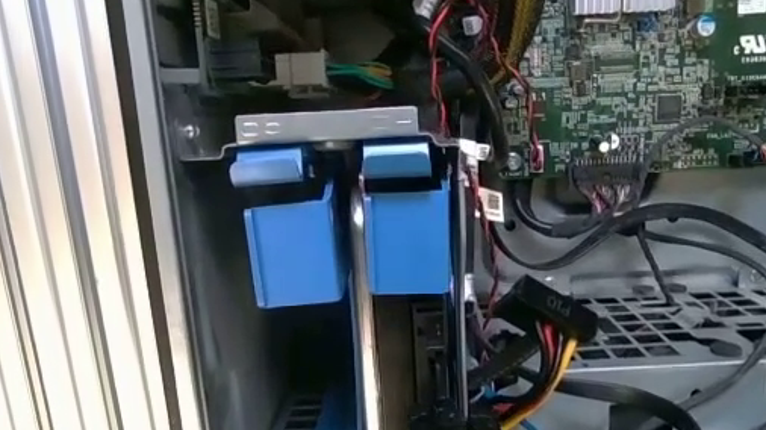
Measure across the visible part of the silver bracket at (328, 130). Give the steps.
True span ≈ 5.9 cm
Endpoints: (176, 139), (419, 126)
Span in the image = √((419 - 176)² + (139 - 126)²) = 243 px
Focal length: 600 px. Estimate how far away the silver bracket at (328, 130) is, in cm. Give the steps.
Distance = focal length × true span / span in the image = 600 × 5.9 / 243 = 14.6 cm
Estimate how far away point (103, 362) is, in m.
0.317
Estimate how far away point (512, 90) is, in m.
0.269
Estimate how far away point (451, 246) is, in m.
0.155
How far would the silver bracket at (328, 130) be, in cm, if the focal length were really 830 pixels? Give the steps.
Distance = focal length × true span / span in the image = 830 × 5.9 / 243 = 20.2 cm
